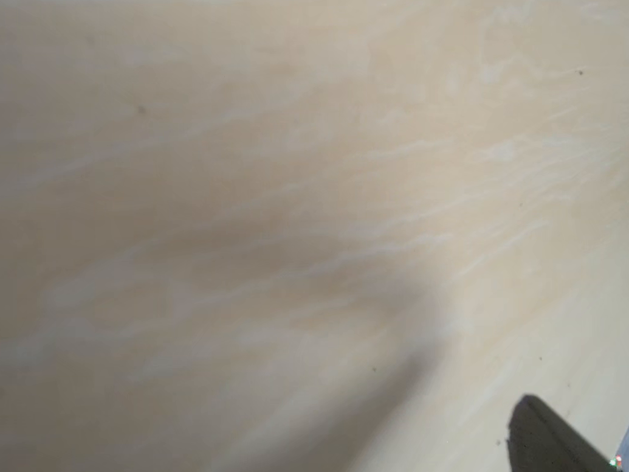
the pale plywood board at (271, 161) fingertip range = 6cm
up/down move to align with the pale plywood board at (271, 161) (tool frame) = up by 6cm
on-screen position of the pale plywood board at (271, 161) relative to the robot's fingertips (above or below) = above
